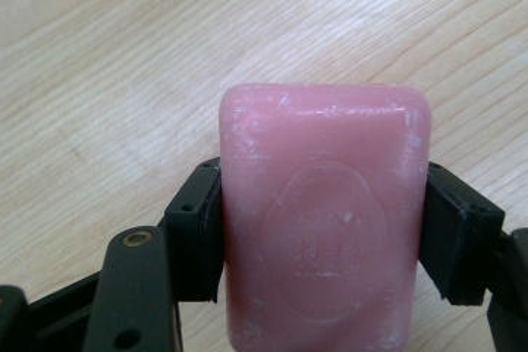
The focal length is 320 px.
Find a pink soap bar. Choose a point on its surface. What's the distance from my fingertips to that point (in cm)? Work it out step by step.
Where the fingertips would meet: pixel (313, 194), depth ≈ 11.2 cm
Pink soap bar: pixel (324, 144), depth ≈ 7.7 cm
Ahead = object depth - fingertip depth = 7.7 - 11.2 = -3.5 cm
Right of the fingertips ≈ -0.1 cm
Down from the fingertips ≈ -1.4 cm
Distance = √(ahead² + right² + down²) = √((-3.5)² + (-0.1)² + (-1.4)²) = 3.8 cm
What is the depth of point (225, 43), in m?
0.125
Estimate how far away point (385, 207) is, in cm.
8.1
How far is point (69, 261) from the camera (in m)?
0.138
